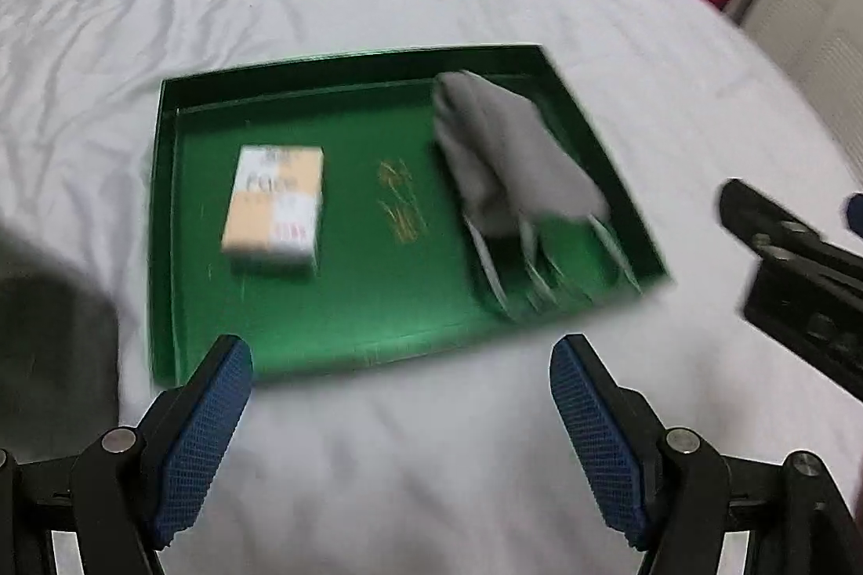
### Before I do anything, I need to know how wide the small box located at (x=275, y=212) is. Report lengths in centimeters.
Best guess: 5.0 centimeters.

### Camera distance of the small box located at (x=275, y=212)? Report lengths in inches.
The depth is 10.0 inches.

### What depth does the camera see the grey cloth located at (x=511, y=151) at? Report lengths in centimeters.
The grey cloth located at (x=511, y=151) sits about 27.0 centimeters away.

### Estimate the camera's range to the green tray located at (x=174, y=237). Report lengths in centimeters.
Around 26.3 centimeters.

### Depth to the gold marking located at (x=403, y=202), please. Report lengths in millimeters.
Roughly 293 millimeters from the viewpoint.

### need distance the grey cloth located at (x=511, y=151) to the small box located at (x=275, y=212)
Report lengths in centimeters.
Just about 13.6 centimeters.

